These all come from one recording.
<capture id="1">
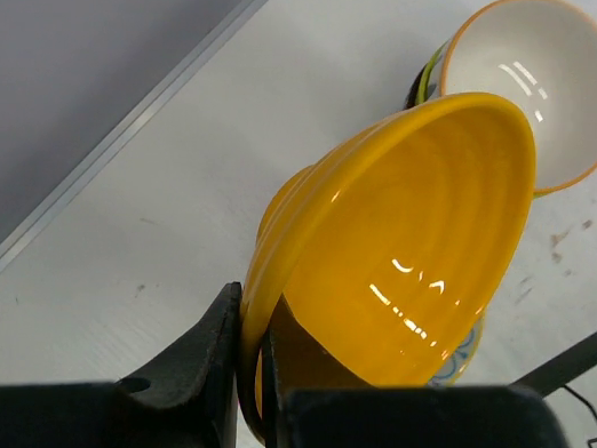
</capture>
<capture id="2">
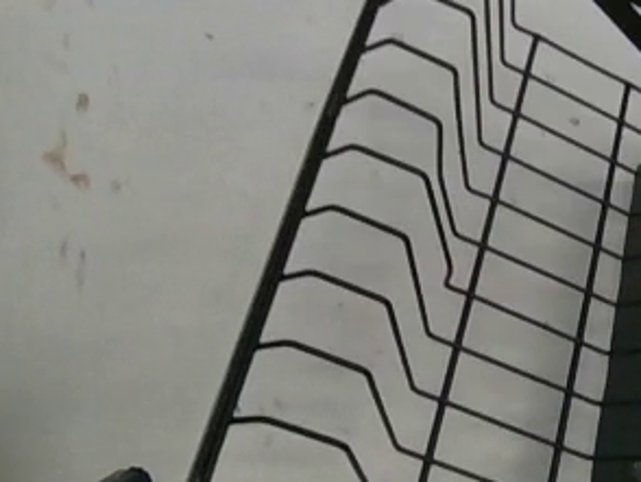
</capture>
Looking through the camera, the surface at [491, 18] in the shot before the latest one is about 0.254 meters away.
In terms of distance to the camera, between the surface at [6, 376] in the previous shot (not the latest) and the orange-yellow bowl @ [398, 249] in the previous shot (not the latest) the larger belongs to the surface at [6, 376] in the previous shot (not the latest).
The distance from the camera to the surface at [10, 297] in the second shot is 0.354 meters.
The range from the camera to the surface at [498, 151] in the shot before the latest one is 0.153 meters.
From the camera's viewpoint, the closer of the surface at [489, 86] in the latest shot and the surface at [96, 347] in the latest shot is the surface at [96, 347] in the latest shot.
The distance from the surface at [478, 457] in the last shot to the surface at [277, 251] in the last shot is 0.169 meters.
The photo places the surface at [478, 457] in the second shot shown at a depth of 0.372 meters.
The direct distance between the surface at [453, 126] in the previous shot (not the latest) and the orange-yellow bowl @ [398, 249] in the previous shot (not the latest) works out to 0.055 meters.
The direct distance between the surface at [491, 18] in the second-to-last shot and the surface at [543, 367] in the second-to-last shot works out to 0.189 meters.
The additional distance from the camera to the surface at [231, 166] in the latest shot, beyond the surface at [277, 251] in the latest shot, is 0.143 meters.
